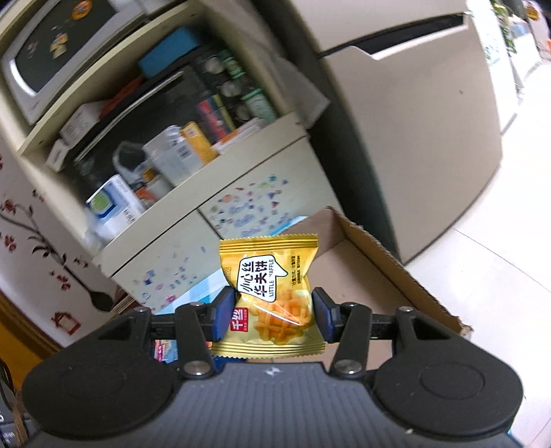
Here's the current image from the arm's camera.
What's the distance from my viewpoint to point (331, 53)?
349 millimetres

What's the distance from my viewpoint to point (262, 125)?
489 millimetres

What's the distance from my viewpoint to point (162, 242)?
504 millimetres

What's the distance from my viewpoint to point (374, 360)?
242 millimetres

What's the distance from my viewpoint to point (366, 200)?
592 millimetres

What's the distance from my viewpoint to point (143, 234)?
484 millimetres

Tell me the distance from the viewpoint to point (387, 99).
401 millimetres

